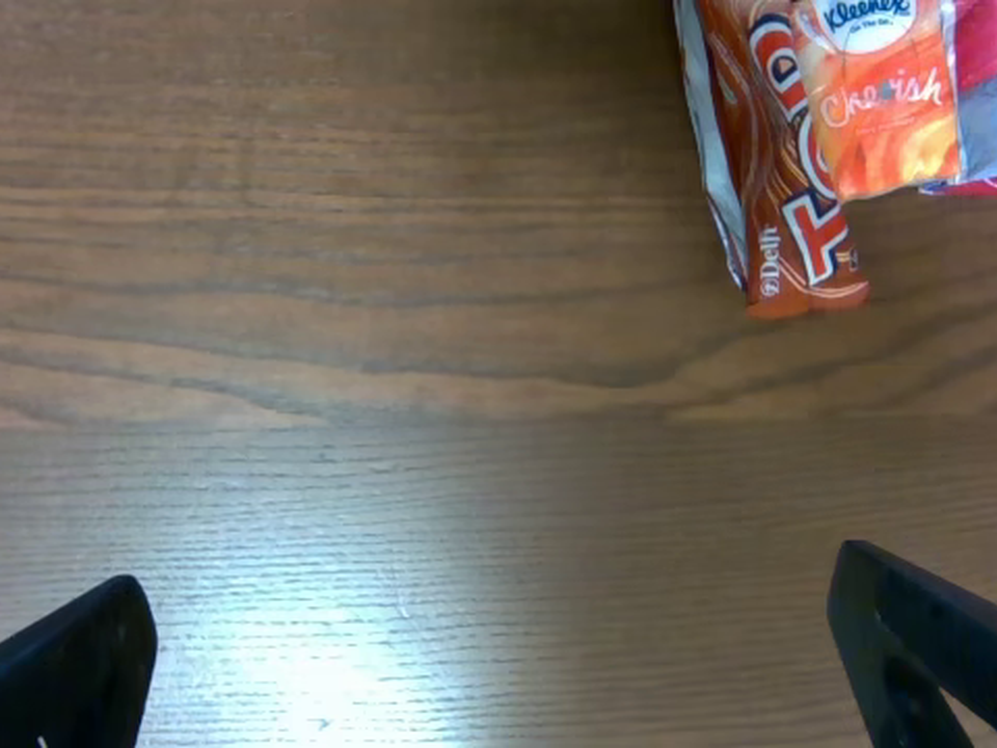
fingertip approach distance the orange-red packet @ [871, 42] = 7 in
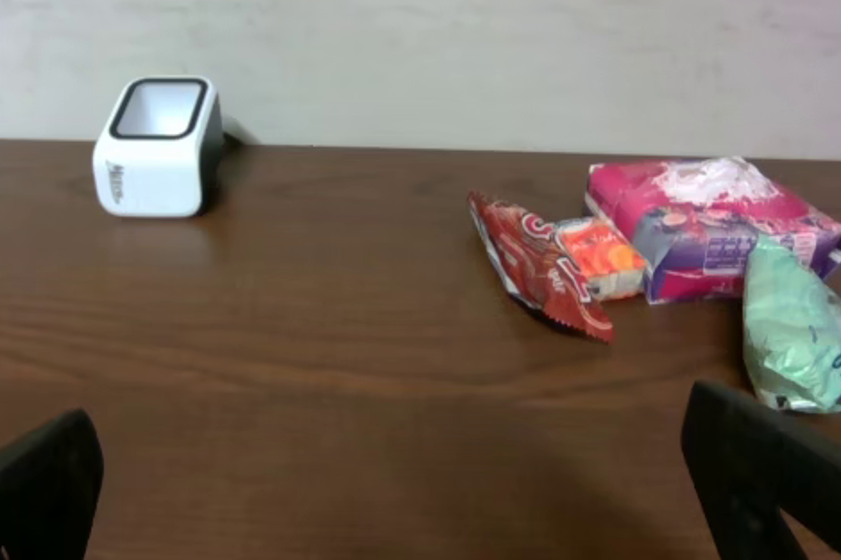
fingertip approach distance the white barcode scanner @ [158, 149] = 14 in
